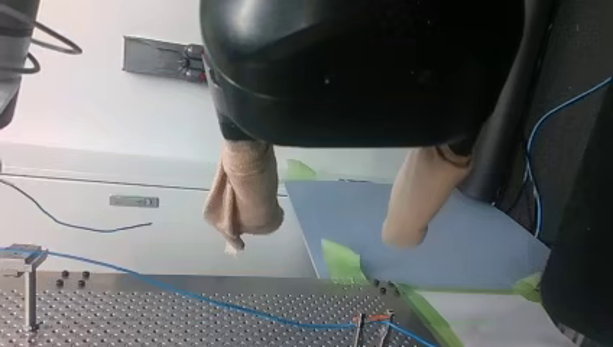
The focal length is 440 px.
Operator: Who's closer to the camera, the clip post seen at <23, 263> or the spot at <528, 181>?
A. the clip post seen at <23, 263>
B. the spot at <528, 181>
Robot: A
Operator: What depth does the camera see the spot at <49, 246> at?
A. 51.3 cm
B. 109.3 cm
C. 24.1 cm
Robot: B
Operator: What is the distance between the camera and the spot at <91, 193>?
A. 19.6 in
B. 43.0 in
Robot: B
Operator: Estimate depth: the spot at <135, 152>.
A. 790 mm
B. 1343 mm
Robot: B
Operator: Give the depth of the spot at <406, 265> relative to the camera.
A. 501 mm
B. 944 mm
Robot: B
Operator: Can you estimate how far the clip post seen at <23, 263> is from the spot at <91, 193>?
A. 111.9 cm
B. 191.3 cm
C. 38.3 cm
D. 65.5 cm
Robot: D
